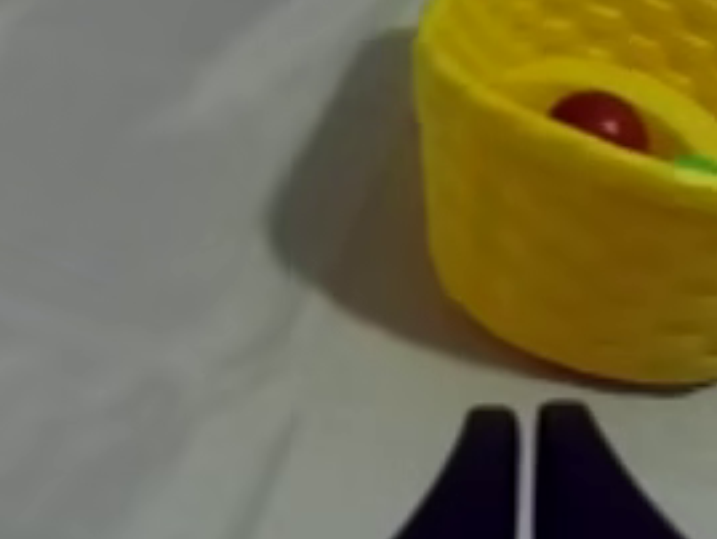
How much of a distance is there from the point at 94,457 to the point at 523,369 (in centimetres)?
16.4

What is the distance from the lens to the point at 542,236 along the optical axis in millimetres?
347

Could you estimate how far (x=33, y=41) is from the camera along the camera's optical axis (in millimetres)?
532

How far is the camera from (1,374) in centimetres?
36.8

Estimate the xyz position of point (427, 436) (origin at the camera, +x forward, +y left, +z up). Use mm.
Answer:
(363, -24, -59)

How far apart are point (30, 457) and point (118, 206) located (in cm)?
13.7

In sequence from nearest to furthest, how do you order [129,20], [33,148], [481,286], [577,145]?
[577,145] < [481,286] < [33,148] < [129,20]

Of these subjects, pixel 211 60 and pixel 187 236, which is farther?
pixel 211 60

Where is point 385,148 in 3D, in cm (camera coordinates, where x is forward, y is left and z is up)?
(49.6, -1.3, 5.8)

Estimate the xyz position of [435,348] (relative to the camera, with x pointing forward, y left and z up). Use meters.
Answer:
(0.400, -0.030, -0.030)

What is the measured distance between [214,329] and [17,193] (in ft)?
0.398

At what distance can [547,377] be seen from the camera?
15.31 inches

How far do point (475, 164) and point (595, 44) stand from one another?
0.214m

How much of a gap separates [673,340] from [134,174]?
246 mm

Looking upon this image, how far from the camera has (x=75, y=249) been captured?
0.421 m

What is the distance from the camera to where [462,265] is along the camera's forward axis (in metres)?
0.389

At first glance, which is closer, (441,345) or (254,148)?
(441,345)

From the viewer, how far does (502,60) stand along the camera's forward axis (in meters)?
0.504

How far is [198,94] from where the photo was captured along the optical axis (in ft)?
1.684

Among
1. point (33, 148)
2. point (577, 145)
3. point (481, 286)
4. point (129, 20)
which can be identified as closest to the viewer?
point (577, 145)

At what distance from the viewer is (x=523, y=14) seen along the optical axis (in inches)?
19.73

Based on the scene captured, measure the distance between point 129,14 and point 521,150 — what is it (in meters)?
0.320

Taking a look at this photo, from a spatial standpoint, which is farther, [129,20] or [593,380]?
[129,20]
